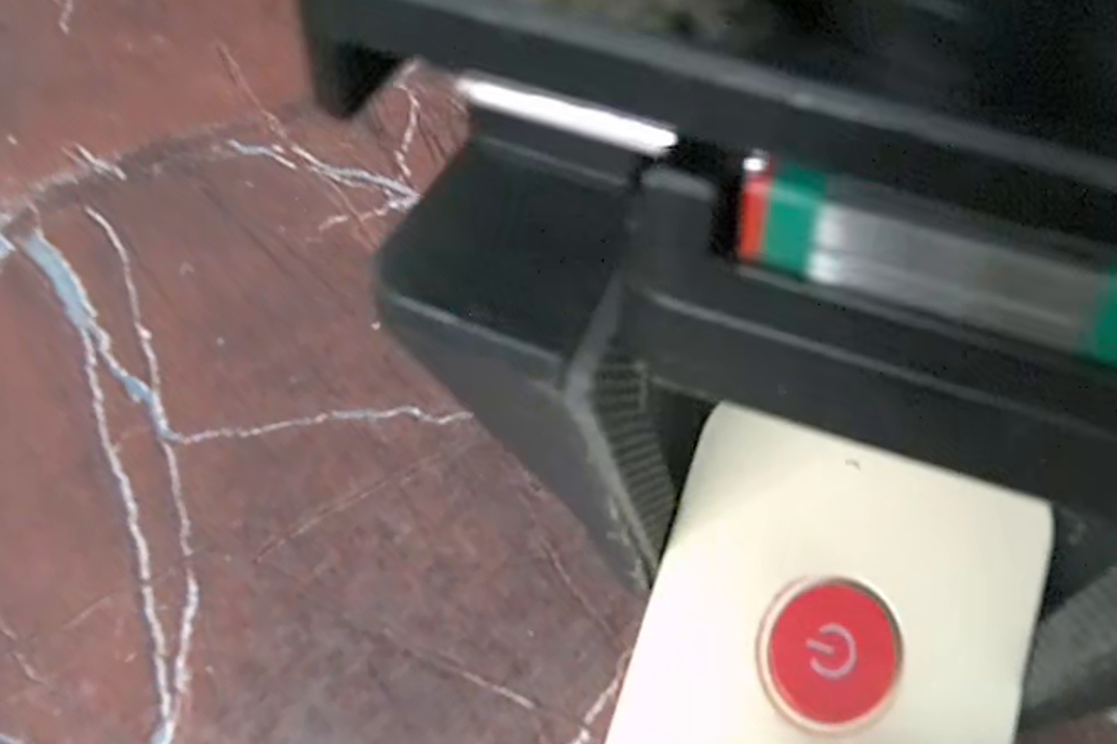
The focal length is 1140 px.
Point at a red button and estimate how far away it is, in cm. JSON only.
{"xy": [827, 628], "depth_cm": 13.5}
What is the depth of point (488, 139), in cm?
10.6
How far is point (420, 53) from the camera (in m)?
0.079
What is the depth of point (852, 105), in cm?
7.1
